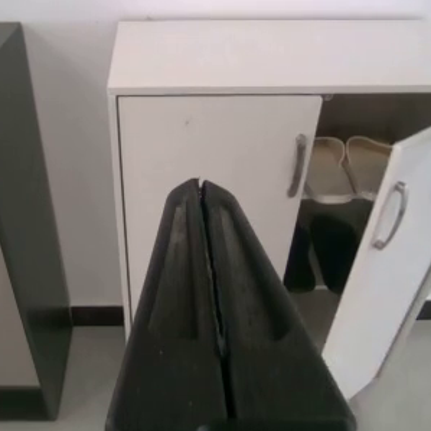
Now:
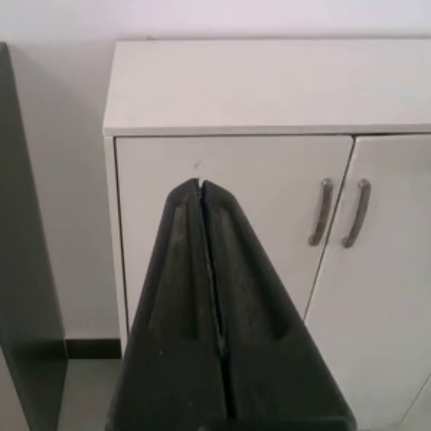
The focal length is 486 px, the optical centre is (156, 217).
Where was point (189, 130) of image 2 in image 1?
[181, 90]
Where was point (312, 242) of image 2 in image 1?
[289, 194]
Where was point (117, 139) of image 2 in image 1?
[119, 97]
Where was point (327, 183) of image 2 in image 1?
[301, 139]
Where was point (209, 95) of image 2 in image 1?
[200, 64]
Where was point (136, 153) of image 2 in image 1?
[136, 111]
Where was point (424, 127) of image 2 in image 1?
[385, 88]
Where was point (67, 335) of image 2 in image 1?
[72, 302]
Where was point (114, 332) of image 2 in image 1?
[117, 299]
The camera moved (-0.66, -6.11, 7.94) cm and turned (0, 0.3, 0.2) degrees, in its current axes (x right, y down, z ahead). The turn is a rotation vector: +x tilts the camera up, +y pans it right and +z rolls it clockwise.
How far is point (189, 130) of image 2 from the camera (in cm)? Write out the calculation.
Match in image 1: (181, 90)
Lens distortion: small
With the camera's turn undone = (181, 90) rotated by (0, -0.3, -0.2) degrees = (178, 90)
Parallax in y = 90 - 130 = -40 px
Pixels from centre = 90 - 217 = -127 px
Depth = (focal length · move down - pixels from centre · move ahead) / parallax = (486 · (-6.11) - (-127) · 7.94) / (-40) = (-2969.46 - (-1008.38)) / (-40) = -1961.08 / (-40) = 49.0 cm
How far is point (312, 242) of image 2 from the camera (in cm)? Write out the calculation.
Match in image 1: (289, 194)
Lens distortion: small
With the camera's turn undone = (289, 194) rotated by (0, -0.3, -0.2) degrees = (286, 194)
Parallax in y = 194 - 242 = -48 px
Pixels from centre = 194 - 217 = -23 px
Depth = (focal length · move down - pixels from centre · move ahead) / parallax = (486 · (-6.11) - (-23) · 7.94) / (-48) = (-2969.46 - (-182.62)) / (-48) = -2786.84 / (-48) = 58.1 cm
